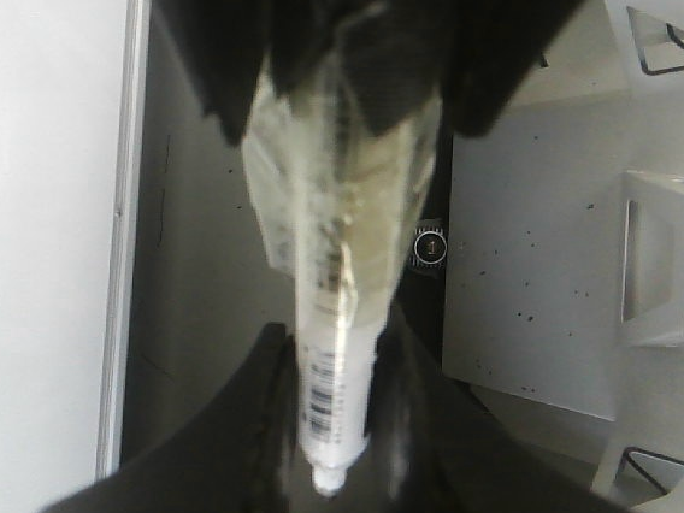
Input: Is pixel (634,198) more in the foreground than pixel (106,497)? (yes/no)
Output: no
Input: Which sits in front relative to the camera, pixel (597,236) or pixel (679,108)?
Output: pixel (679,108)
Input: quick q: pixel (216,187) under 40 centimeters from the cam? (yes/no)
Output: no
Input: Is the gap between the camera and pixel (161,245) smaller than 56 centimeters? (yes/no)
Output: no
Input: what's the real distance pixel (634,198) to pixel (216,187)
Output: about 77.2 centimeters
